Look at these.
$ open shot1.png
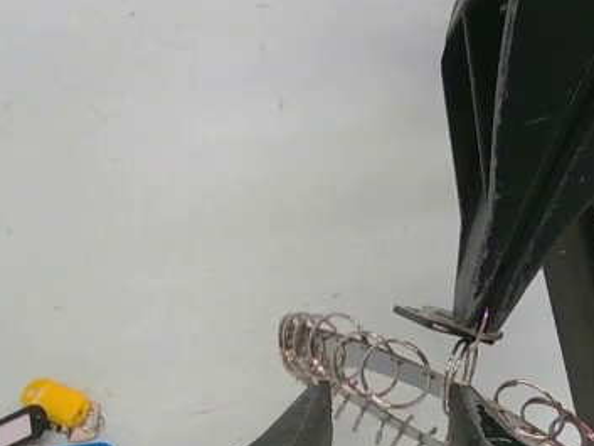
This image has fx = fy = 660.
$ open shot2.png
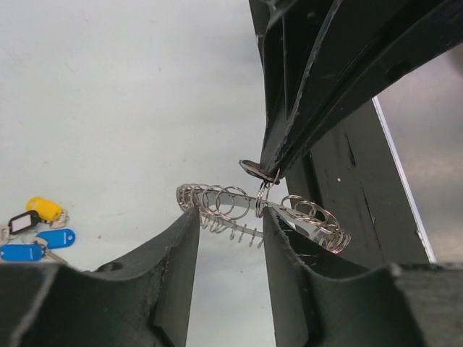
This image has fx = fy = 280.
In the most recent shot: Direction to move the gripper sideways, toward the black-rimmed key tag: left.
